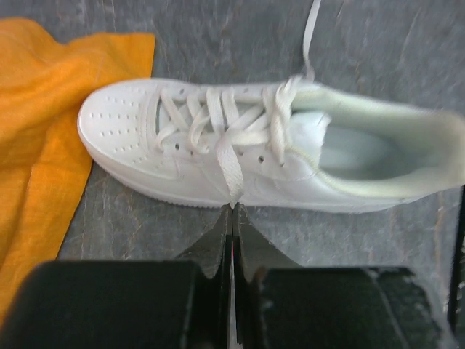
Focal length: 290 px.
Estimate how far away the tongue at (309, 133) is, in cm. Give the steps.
Real span ~ 2.0 cm
Edges: (290, 128), (323, 138)
Span in the image = sqrt((323 - 290)**2 + (138 - 128)**2) = 34 px
Depth = focal length * real span / span in the image = 290 * 2.0 / 34 = 17.1 cm
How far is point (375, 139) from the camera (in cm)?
22.8
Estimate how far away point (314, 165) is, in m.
0.160
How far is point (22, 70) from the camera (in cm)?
22.2
